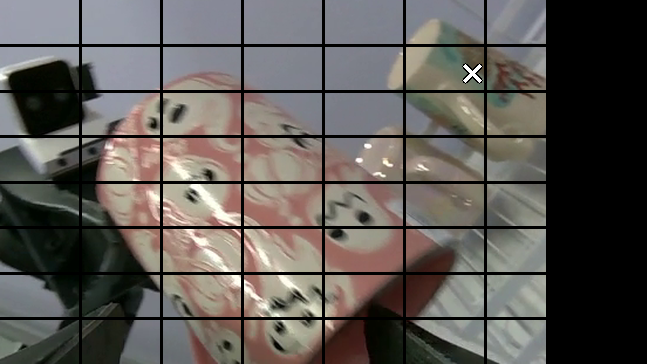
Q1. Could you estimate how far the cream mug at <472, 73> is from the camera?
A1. 16.1 inches

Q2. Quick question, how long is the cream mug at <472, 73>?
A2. 6.1 inches

